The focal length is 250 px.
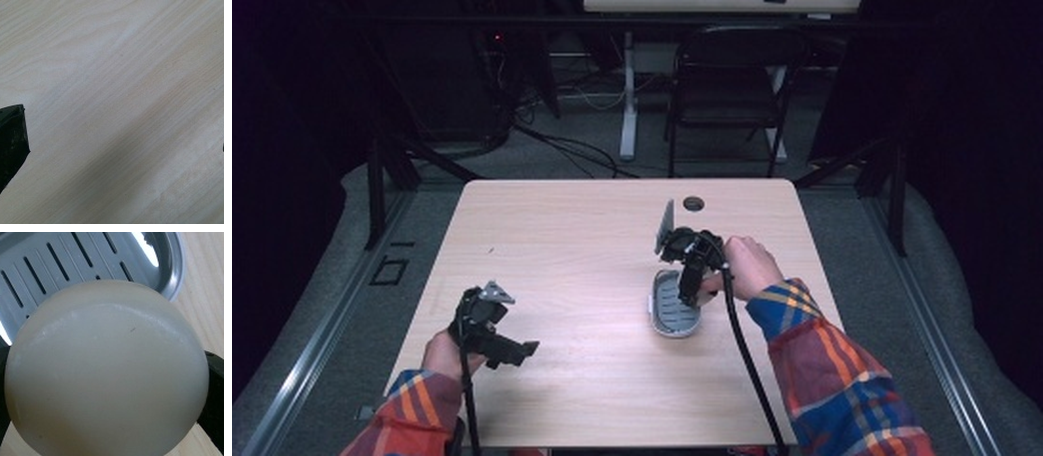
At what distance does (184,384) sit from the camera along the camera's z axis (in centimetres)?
7.7

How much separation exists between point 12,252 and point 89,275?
5.6 cm

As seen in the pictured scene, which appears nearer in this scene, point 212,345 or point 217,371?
point 217,371

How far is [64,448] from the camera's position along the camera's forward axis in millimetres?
78

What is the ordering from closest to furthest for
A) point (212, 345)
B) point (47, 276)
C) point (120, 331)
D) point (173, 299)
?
point (120, 331)
point (47, 276)
point (173, 299)
point (212, 345)

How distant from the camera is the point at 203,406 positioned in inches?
3.36

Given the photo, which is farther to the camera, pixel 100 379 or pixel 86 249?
pixel 86 249

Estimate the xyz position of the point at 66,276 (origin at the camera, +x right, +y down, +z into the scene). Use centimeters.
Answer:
(-3.3, -4.9, 17.5)

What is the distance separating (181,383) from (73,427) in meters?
0.04

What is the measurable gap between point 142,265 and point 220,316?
0.263ft

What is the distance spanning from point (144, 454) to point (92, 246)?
14.1 centimetres

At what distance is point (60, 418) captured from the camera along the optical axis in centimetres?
7.4

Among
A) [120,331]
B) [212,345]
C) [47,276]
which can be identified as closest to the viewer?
[120,331]

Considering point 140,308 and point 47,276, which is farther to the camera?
point 47,276

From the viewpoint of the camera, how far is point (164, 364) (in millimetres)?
73

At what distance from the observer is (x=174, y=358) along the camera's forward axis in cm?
7.4

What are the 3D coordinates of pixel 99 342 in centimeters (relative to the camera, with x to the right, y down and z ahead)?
(-0.4, 0.0, 6.8)

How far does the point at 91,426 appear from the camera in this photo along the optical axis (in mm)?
75

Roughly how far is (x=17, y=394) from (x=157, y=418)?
0.04 metres

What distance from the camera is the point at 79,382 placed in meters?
0.07

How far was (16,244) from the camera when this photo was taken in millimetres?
161

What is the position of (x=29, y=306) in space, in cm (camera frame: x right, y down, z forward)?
(-6.1, -2.8, 17.5)
